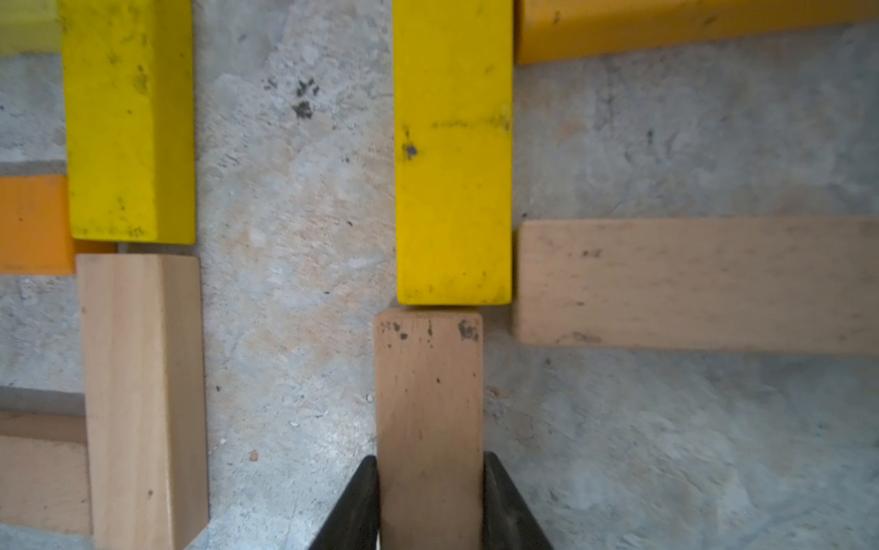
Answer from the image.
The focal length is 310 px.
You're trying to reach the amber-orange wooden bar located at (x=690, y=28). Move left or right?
Right

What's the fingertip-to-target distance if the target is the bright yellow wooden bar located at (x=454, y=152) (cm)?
8.5 cm

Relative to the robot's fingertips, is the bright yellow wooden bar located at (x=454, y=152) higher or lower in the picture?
Higher

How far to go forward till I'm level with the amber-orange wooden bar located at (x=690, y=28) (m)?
0.034 m

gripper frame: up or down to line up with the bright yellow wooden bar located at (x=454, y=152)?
Up

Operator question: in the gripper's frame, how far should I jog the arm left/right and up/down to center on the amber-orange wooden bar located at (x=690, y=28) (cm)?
6.5 cm to the right / 10.8 cm up

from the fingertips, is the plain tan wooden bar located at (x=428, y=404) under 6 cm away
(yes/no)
Yes

